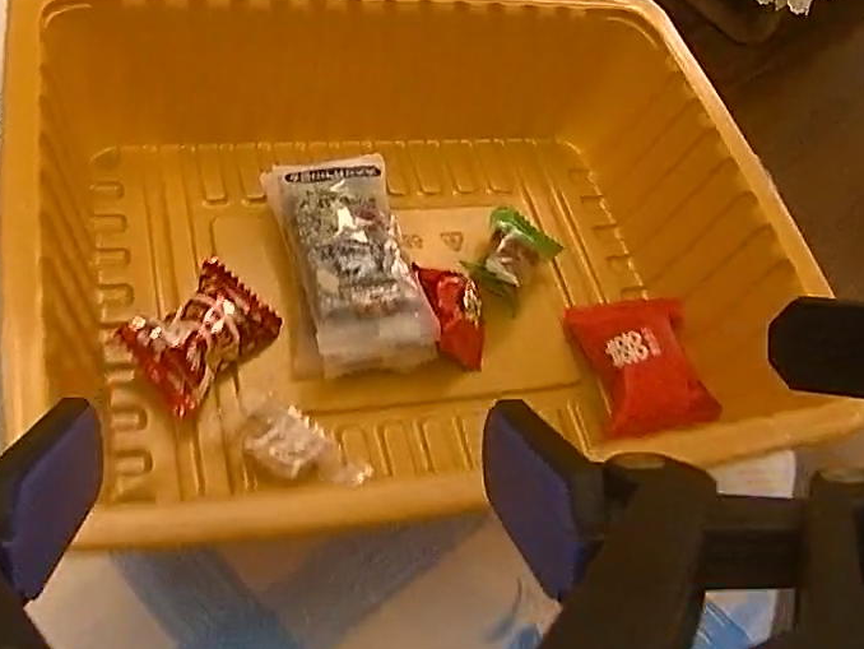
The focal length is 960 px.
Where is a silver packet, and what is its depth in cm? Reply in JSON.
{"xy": [352, 267], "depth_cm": 32.6}
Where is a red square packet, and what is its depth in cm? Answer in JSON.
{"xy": [639, 369], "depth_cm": 31.4}
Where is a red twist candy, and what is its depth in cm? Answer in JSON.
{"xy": [199, 337], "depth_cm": 30.3}
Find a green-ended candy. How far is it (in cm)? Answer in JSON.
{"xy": [511, 260], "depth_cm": 35.5}
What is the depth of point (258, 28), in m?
0.36
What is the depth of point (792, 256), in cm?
31.1
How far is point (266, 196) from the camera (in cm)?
37.1
